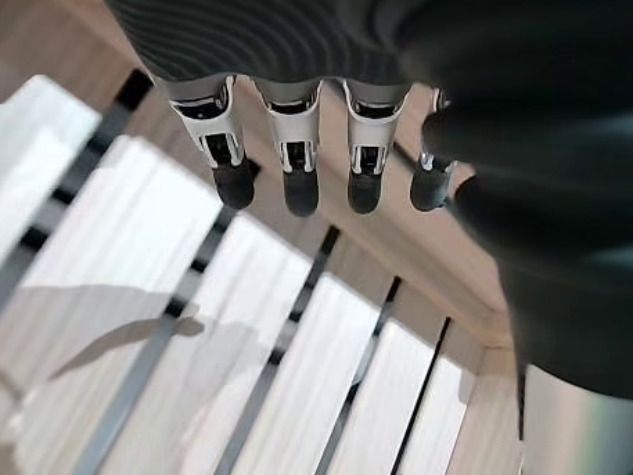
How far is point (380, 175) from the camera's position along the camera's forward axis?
0.526 ft

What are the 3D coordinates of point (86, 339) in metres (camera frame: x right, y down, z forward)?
(-0.117, 0.053, 0.223)

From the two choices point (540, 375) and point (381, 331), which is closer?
point (540, 375)

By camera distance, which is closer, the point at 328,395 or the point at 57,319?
the point at 57,319

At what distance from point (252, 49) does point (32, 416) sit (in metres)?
0.214

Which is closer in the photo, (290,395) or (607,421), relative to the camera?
(607,421)

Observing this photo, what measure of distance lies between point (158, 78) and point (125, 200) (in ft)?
0.523

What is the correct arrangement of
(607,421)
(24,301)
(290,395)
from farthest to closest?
(290,395), (24,301), (607,421)

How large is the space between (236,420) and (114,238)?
0.129 meters

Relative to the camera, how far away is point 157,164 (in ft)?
0.829

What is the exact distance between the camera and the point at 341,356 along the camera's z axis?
30.9 cm

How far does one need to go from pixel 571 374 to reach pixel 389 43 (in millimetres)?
53

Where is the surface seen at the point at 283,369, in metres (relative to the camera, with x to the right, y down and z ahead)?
(-0.023, 0.089, 0.284)

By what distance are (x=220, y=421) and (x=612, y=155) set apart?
0.857ft

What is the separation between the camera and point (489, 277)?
0.326 meters

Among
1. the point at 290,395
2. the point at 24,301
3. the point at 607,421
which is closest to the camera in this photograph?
the point at 607,421

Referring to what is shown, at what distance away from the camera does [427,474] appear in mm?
352

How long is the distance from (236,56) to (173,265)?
18.4 cm

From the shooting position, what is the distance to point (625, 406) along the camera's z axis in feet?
0.183

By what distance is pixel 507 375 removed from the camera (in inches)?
15.19

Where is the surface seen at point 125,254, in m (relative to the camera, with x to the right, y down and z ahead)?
(-0.102, 0.010, 0.238)

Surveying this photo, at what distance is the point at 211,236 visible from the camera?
265mm

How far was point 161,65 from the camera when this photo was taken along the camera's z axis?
93 millimetres
